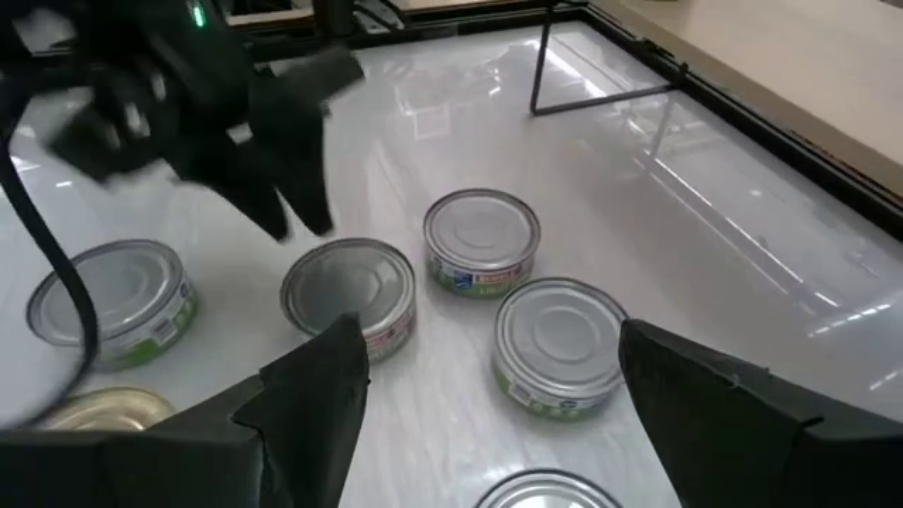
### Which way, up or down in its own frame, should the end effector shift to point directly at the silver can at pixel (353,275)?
down

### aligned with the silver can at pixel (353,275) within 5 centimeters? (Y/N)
N

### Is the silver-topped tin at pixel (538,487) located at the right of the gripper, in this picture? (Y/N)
Y

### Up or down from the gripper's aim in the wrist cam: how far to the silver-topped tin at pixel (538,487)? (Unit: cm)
14.6 down

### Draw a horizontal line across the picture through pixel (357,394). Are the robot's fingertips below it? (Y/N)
N

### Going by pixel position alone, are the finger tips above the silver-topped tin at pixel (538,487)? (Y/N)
Y

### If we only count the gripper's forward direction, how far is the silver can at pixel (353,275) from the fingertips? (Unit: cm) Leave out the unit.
18.7

